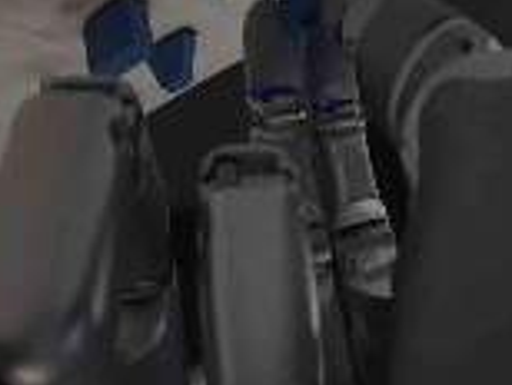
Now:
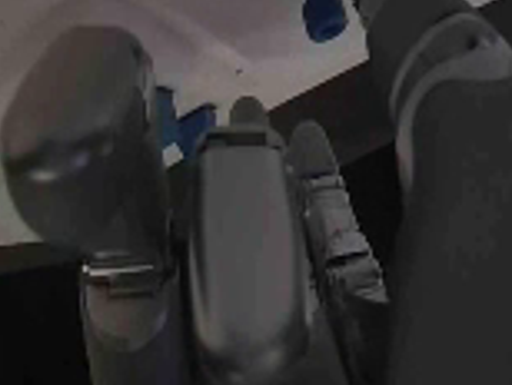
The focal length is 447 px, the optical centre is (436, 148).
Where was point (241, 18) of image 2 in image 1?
out of view
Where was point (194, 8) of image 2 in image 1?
out of view
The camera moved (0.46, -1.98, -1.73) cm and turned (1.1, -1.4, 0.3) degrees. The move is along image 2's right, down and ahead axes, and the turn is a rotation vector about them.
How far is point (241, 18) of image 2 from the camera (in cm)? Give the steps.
In image 1: out of view, so can't triangulate
Estimated depth ≈ 14.4 cm
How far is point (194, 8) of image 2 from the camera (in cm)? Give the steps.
In image 1: out of view, so can't triangulate
Estimated depth ≈ 12.5 cm
